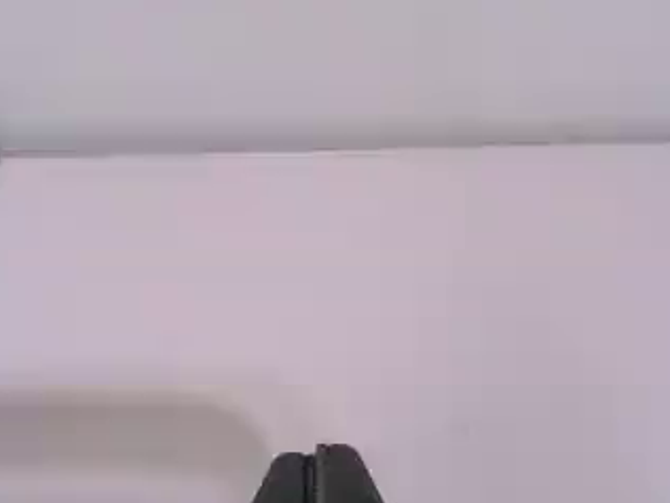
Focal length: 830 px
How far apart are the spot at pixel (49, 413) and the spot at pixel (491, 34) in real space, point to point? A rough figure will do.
15 in or so.
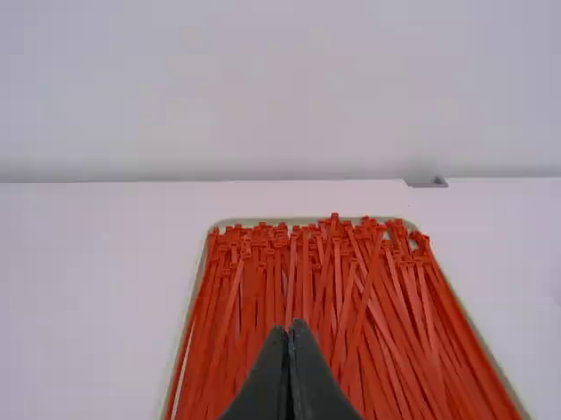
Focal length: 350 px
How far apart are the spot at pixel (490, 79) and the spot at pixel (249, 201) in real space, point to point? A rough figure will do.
16 in or so.
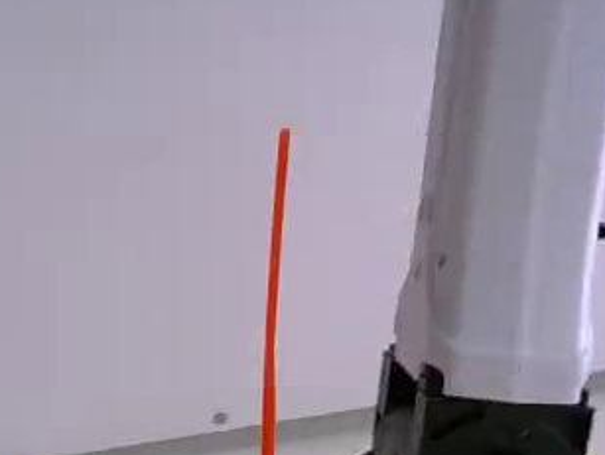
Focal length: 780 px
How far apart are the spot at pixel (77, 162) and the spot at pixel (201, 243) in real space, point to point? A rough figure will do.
6 in or so.
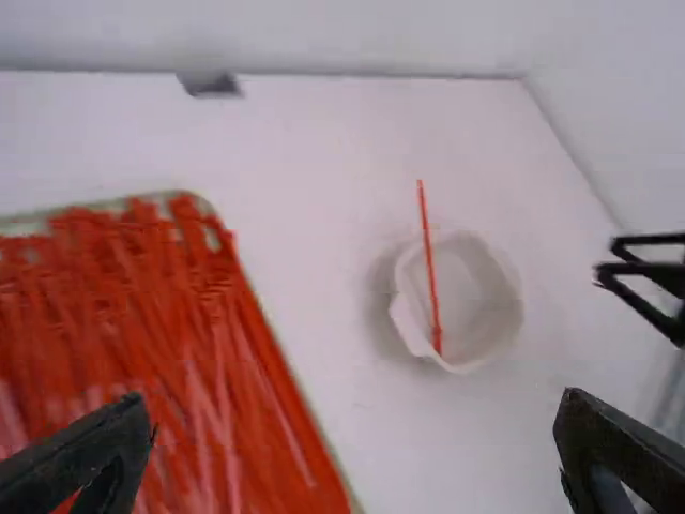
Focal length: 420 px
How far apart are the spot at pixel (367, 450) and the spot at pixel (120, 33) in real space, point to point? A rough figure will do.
17 in or so.
